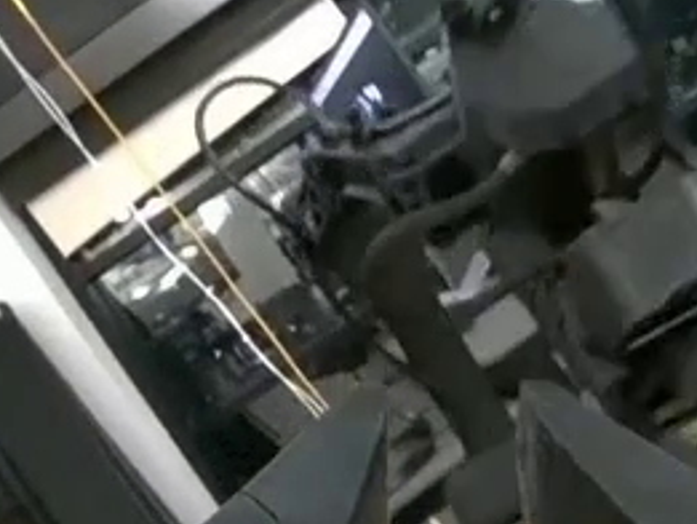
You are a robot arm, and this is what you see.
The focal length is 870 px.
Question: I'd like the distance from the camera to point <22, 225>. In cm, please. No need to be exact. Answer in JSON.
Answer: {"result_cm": 363}

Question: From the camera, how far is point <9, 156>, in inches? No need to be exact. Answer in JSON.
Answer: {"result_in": 142}

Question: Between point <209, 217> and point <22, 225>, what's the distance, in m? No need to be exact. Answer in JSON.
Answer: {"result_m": 0.77}

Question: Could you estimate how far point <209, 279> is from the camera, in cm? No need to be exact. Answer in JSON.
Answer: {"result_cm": 366}

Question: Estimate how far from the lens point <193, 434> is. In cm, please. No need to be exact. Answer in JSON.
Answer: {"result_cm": 367}

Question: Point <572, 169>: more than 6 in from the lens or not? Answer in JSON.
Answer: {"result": true}

